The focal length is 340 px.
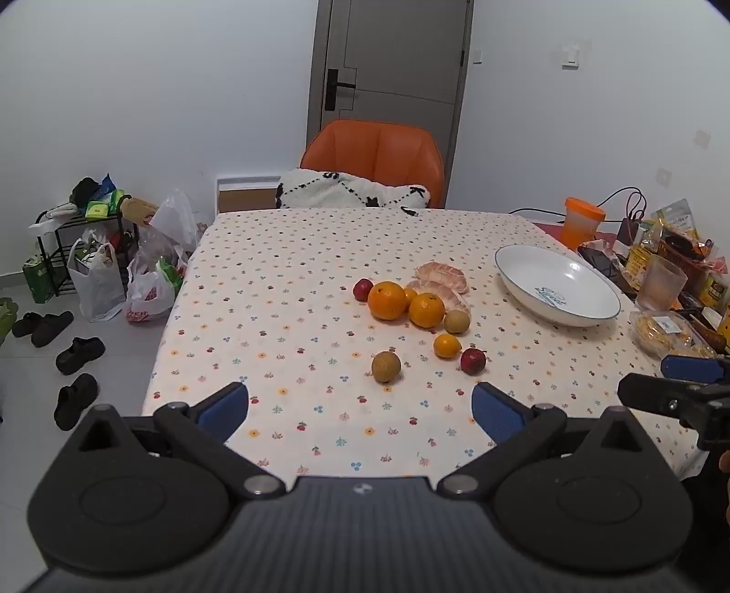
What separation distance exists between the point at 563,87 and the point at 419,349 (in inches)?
54.00

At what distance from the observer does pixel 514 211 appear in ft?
4.78

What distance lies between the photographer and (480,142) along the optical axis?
1.63 metres

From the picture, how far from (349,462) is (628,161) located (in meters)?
1.24

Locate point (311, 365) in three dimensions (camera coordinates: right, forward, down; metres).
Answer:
(-0.047, 0.306, 0.056)

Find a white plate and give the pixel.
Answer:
(559, 285)

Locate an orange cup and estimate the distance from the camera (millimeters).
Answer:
(582, 224), 617 millimeters

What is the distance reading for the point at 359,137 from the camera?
1.07 meters

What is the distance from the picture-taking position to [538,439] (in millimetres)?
73

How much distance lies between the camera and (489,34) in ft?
4.30

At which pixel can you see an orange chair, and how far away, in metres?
(379, 155), 1.091 metres

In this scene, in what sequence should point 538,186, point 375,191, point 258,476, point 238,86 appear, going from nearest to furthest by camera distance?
point 258,476
point 375,191
point 538,186
point 238,86

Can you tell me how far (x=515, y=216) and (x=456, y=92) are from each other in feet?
4.53

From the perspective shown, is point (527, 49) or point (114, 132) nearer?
point (527, 49)

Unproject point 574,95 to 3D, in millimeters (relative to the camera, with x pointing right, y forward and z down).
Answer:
(835, 950, -824)

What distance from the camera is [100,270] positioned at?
126.7cm

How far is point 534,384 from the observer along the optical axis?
0.30 metres

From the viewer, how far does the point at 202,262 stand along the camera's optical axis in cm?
44.1

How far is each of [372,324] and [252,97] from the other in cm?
164.9

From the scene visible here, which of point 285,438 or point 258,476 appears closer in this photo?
point 258,476

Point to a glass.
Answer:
(659, 283)
